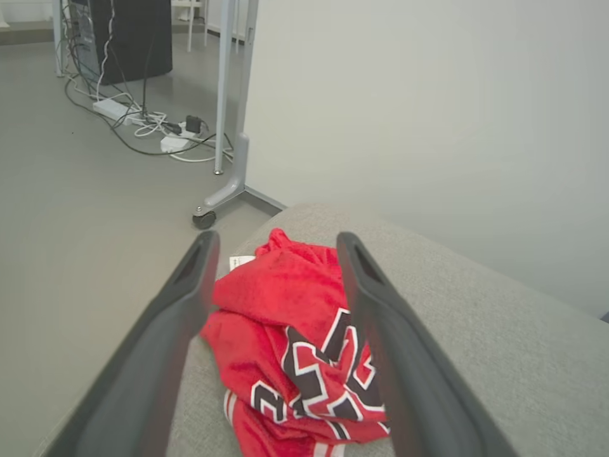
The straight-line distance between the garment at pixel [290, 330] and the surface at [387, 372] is 152 mm.
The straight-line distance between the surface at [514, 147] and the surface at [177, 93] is 1659 mm.
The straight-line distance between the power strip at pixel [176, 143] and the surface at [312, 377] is 1271 mm.
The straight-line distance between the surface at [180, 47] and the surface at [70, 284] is 2479 mm.
